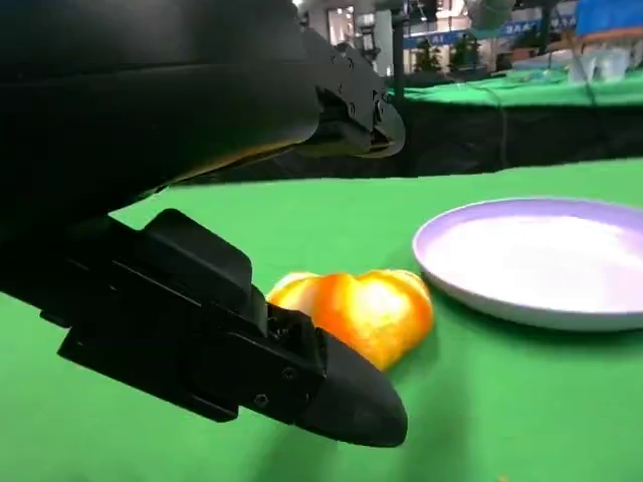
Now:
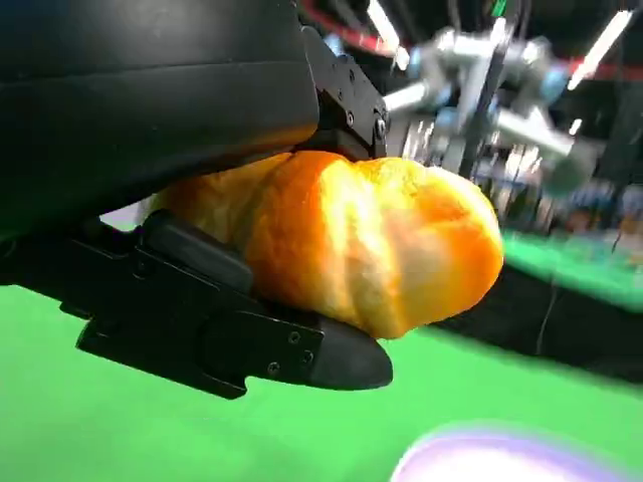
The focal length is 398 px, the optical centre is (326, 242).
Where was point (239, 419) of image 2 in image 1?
[297, 255]
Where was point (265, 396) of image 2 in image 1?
[307, 241]
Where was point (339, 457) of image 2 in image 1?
[373, 252]
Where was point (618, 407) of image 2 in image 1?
[561, 172]
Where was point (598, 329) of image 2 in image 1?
[548, 134]
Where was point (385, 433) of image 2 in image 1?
[399, 233]
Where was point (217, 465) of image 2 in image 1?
hidden
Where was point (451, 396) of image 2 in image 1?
[438, 202]
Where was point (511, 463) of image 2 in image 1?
[487, 218]
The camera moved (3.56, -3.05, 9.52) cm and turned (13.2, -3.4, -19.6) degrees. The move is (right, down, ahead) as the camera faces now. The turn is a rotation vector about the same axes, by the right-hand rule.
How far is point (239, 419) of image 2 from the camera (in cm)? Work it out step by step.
Same point in image 1: (297, 255)
Lens distortion: small
Corrected for the turn = (297, 255) rotated by (-13.2, 3.4, 19.6) degrees = (301, 340)
Disparity in y = 340 - 419 = -79 px
Pixels from centre = 340 - 242 = 98 px
Depth = (focal length · move down - pixels from centre · move ahead) / disparity = (398 · (-3.05) - 98 · 9.52) / (-79) = (-1213.9 - 932.96) / (-79) = -2146.86 / (-79) = 27.2 cm
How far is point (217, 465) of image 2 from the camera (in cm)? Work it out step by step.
Same point in image 1: hidden, so can't triangulate
Depth ≈ 22.2 cm
